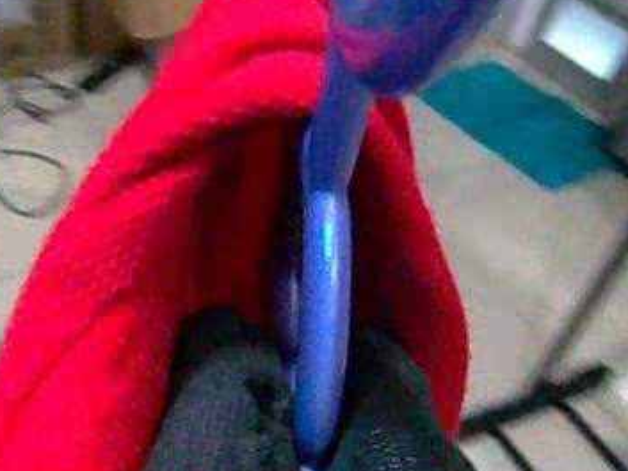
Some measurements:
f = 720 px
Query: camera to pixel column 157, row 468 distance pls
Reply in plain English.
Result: That's 6.3 cm.
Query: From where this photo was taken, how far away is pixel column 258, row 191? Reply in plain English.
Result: About 9.8 cm.
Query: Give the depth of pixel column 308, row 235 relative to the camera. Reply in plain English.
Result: Somewhere near 7.8 cm.
